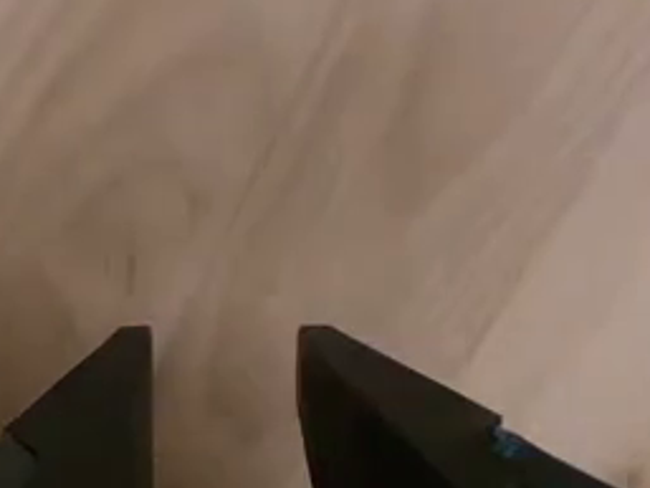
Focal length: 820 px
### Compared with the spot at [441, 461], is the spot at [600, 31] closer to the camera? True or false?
false

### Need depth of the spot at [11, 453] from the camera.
6 centimetres

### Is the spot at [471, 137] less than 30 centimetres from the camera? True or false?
true

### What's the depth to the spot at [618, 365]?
15 centimetres

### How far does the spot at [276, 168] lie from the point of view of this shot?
12 centimetres

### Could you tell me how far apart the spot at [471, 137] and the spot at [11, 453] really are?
8 centimetres

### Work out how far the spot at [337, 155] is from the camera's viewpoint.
12 centimetres

